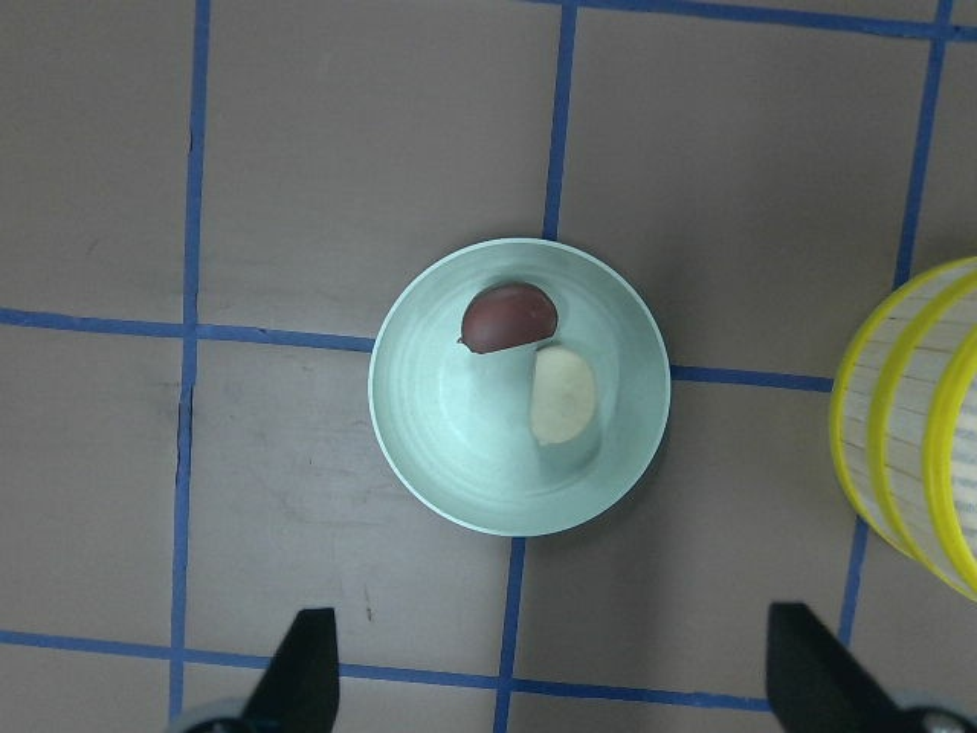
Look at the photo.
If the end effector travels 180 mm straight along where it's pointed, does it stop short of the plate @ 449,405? Yes
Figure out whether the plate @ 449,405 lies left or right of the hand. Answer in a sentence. The side of the gripper that the plate @ 449,405 is on is the left.
